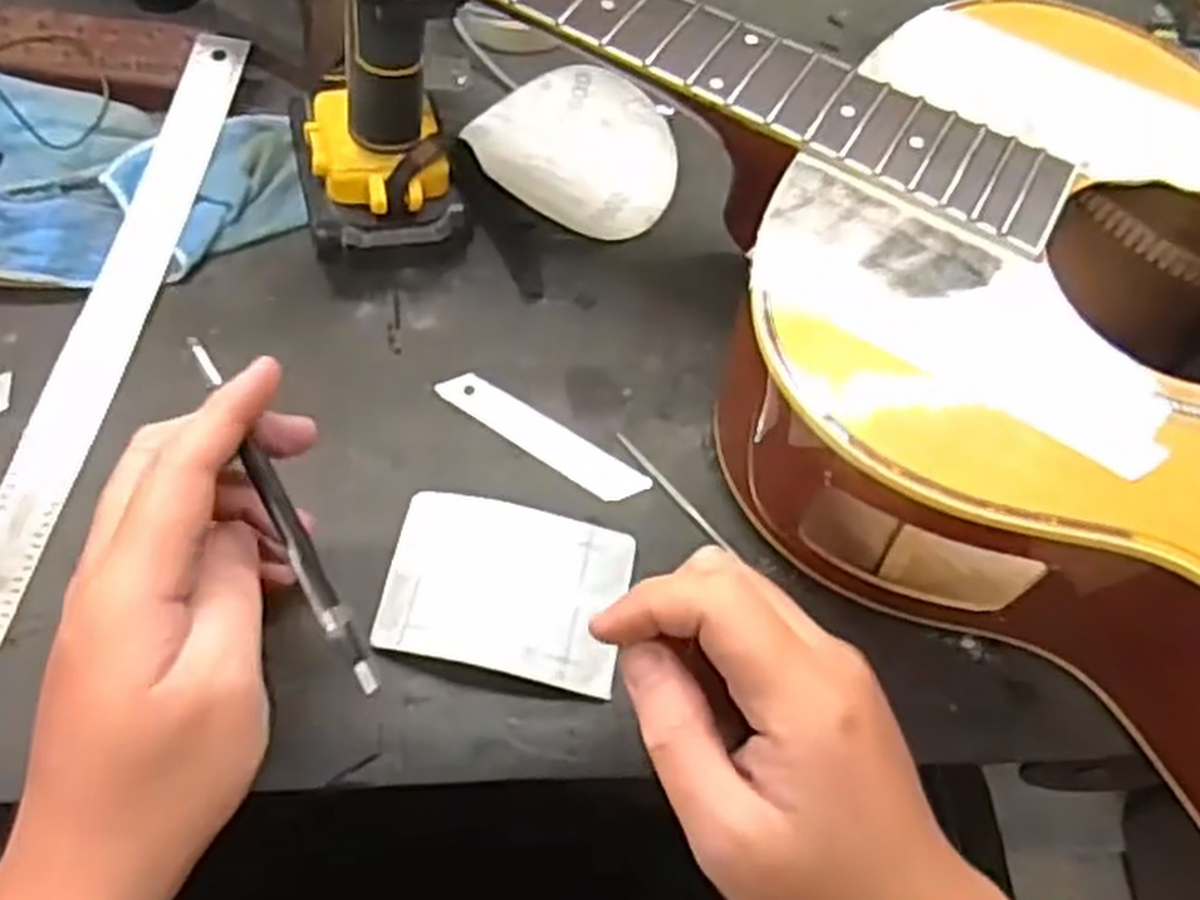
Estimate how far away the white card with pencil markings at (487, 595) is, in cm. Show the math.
Edge pixels: (379, 600), (616, 654)
Real size across the line of sight ≈ 9.9 cm
Apparent size = √((616 − 379)² + (654 − 600)²) = 243 px
Focal length ≈ 1000 px
Depth = focal length × real size / apparent size = 1000 × 9.9 / 243 = 40.7 cm
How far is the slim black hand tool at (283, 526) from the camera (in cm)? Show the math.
Edge pixels: (188, 344), (375, 693)
Real size across the line of sight ≈ 14.1 cm
Apparent size = √((375 − 188)² + (693 − 344)²) = 396 px
Depth = focal length × real size / apparent size = 1000 × 14.1 / 396 = 35.6 cm
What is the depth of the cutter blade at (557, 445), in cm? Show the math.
Edge pixels: (444, 381), (635, 495)
Real size across the line of sight ≈ 10.1 cm
Apparent size = √((635 − 444)² + (495 − 381)²) = 222 px
Depth = focal length × real size / apparent size = 1000 × 10.1 / 222 = 45.5 cm
